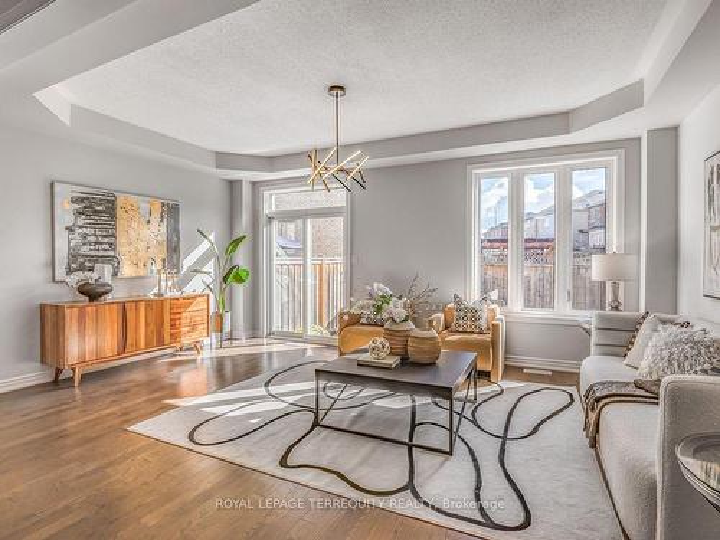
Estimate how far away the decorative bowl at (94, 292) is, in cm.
422.3
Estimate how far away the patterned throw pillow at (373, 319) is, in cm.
476.2
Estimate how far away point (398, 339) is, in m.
3.11
